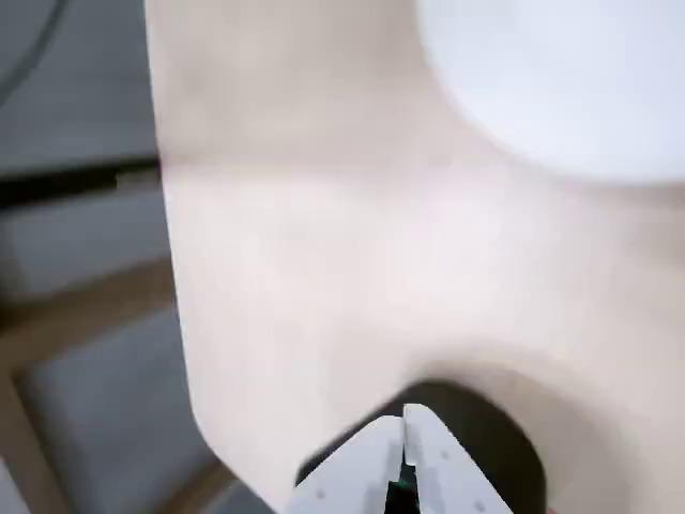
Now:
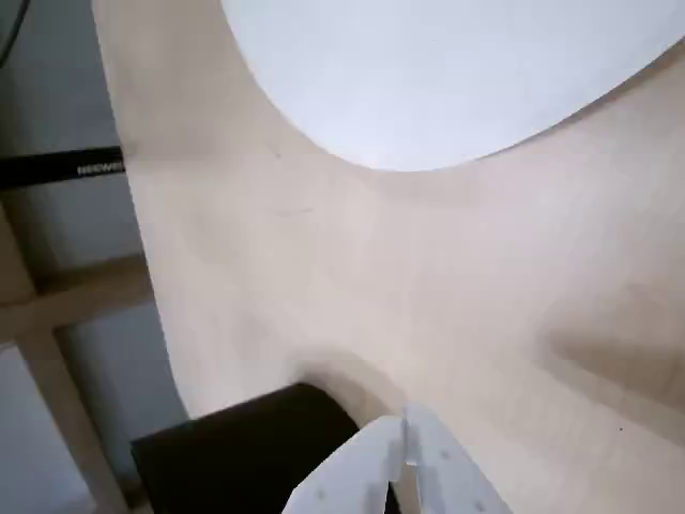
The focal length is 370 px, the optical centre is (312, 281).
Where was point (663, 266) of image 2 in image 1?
out of view
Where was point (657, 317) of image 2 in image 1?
out of view
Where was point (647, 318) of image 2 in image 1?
out of view
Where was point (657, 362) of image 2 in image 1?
out of view
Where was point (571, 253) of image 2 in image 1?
out of view
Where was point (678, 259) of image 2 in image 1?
out of view
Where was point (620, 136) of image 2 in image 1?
out of view
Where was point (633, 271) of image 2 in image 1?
out of view
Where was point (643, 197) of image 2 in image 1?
out of view
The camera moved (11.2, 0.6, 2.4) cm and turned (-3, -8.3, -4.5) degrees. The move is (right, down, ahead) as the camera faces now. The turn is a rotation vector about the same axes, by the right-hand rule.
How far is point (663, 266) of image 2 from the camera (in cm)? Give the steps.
Match in image 1: out of view, so can't triangulate
Depth ≈ 6.5 cm
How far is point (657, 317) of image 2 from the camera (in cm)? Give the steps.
Match in image 1: out of view, so can't triangulate
Depth ≈ 6.8 cm
